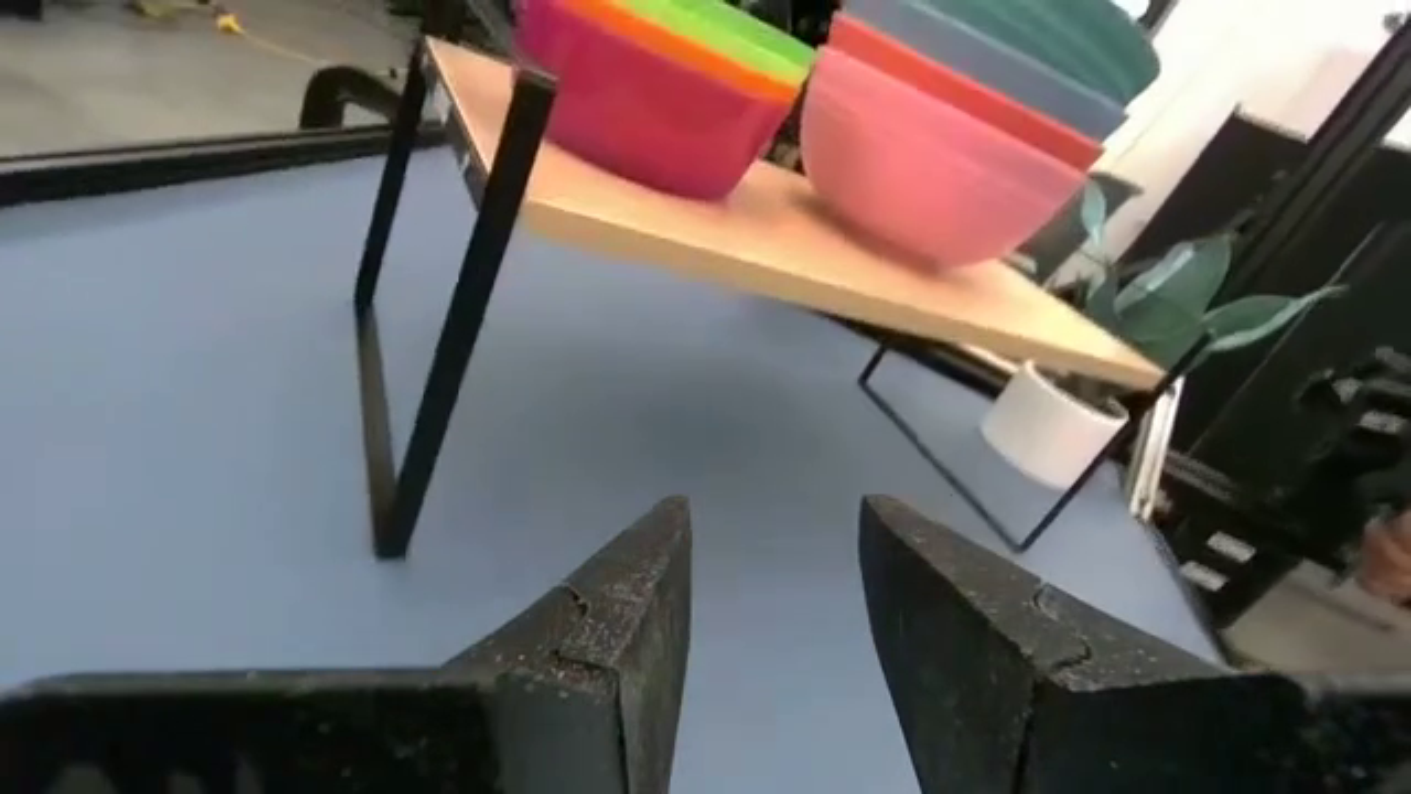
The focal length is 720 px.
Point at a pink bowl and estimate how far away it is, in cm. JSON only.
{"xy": [664, 124], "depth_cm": 26.2}
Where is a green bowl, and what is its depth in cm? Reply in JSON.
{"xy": [790, 58], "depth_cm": 27.3}
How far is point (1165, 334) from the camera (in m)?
0.513
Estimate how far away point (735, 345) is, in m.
0.584
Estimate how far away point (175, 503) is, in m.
0.250
